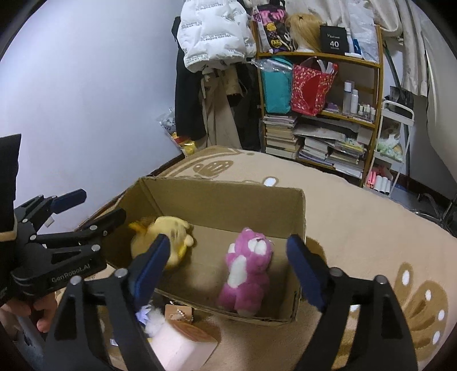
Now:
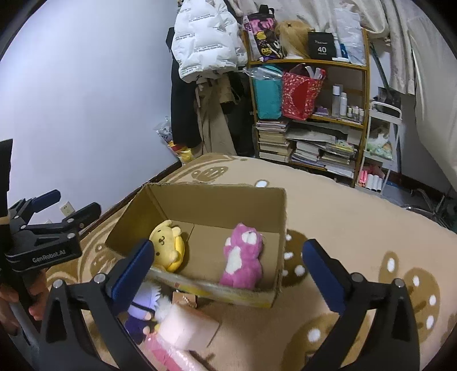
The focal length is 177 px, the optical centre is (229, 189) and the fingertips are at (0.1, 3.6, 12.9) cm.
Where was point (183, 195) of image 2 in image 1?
[182, 191]
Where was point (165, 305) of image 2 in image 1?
[156, 319]
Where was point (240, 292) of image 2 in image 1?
[243, 314]
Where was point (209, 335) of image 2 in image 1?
[205, 355]
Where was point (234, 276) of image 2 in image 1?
[237, 291]
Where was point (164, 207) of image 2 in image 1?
[160, 204]
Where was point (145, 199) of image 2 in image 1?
[139, 194]
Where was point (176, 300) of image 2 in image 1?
[169, 314]
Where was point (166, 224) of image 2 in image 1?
[163, 221]
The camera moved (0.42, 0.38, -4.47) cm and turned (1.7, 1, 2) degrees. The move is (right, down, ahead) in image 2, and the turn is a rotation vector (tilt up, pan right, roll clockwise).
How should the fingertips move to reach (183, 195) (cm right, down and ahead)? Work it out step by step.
Same point in image 1: (182, 191)
Lens distortion: small
Corrected for the turn = (182, 191) rotated by (-1.7, -1, -2) degrees = (179, 198)
Disparity in x = 179 - 183 = -4 px, too small to triangulate
Depth ≈ 29.7 cm
Right of the camera = (x - centre x) * depth / focal length = (183 - 229) * 29.7 / 177 = -7.7 cm
Down from the camera = (y - centre y) * depth / focal length = (195 - 189) * 29.7 / 177 = 1.0 cm
From the fingertips = (right, down, depth) - fingertips = (-7.7, 1.0, 29.7) - (0.1, 3.6, 12.9) = (-7.8, -2.6, 16.8) cm
If I closed now, would that point be between the fingertips? no
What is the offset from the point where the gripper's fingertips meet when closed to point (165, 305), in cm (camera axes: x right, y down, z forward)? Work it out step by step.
Same point in image 1: (156, 319)
Lens distortion: too large to triangulate
Depth ≈ 19.9 cm
Right of the camera ≈ -9.1 cm
Down from the camera ≈ 16.6 cm
From the fingertips = (right, down, depth) - fingertips = (-9.1, 16.6, 19.9) - (0.1, 3.6, 12.9) = (-9.2, 13.0, 7.0) cm
If I closed now, would that point be between the fingertips? no
